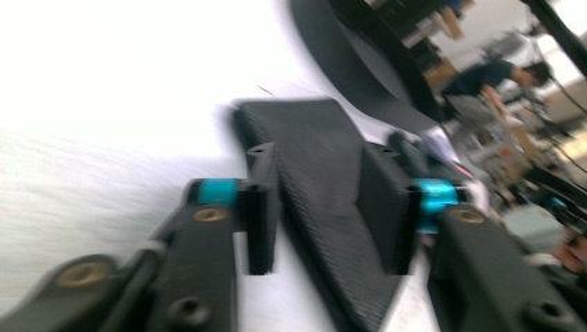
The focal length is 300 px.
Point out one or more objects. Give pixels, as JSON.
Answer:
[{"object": "case", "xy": [312, 139]}]

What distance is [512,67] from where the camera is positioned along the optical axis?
2.78 m

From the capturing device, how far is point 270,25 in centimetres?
21.0

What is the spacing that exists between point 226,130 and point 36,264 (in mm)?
79

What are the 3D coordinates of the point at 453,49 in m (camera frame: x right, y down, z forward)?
(1.952, -1.432, 3.649)

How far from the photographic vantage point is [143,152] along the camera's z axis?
0.10 meters

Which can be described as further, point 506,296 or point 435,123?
point 435,123

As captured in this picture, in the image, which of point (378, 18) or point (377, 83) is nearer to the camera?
point (377, 83)

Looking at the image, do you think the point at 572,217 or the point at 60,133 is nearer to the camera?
the point at 60,133

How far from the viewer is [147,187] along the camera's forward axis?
93 millimetres

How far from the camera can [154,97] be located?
0.362 feet

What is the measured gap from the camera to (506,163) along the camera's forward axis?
252.4 cm

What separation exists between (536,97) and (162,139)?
11.768ft

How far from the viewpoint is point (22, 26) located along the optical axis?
8.7cm

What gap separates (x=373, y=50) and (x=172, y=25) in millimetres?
333

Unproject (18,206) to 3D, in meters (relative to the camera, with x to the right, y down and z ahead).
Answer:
(-0.063, 0.009, 0.069)

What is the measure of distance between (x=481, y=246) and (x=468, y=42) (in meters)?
4.16

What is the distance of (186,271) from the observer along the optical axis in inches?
2.07
